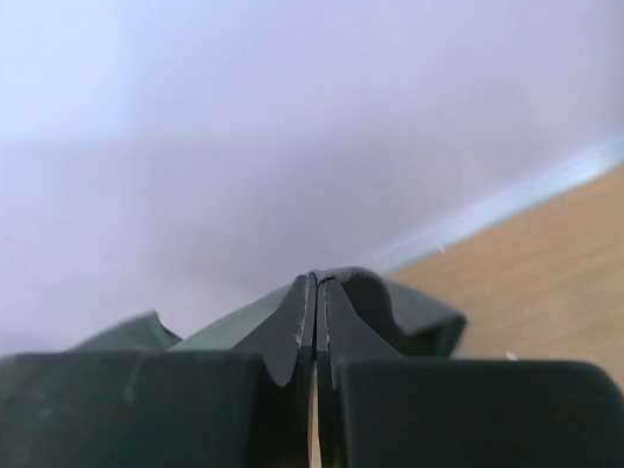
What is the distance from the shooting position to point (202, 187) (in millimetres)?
549

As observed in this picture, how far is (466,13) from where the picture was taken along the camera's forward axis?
1.360 ft

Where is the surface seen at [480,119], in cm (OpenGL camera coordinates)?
(19.1, 13.1, -51.4)

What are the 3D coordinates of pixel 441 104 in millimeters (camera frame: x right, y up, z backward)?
(140, 140, -492)

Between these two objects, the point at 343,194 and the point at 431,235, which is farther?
the point at 431,235

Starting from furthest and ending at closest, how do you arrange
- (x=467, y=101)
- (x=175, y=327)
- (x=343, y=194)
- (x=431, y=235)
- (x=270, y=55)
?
1. (x=175, y=327)
2. (x=431, y=235)
3. (x=343, y=194)
4. (x=467, y=101)
5. (x=270, y=55)

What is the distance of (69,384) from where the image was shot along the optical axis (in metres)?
0.03

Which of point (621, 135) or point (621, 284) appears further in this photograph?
point (621, 135)

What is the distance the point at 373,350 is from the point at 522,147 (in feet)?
1.79

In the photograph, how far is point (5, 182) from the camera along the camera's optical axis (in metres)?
0.51

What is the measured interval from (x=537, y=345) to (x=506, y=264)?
0.12m

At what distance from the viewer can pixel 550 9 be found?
420 mm

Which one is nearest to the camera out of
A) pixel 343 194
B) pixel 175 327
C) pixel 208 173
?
pixel 208 173

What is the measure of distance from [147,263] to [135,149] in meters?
0.21

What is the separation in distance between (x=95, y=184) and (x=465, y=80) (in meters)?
0.42

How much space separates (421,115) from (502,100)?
0.09 meters

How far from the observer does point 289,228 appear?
62.5cm

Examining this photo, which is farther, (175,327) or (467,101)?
(175,327)

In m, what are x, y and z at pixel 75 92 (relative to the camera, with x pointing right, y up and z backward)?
(-0.223, 0.134, -0.437)

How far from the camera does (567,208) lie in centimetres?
58.6

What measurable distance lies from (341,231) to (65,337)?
51.4 centimetres

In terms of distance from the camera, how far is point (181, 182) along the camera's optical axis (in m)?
0.54

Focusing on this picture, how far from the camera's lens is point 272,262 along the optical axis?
0.68 meters
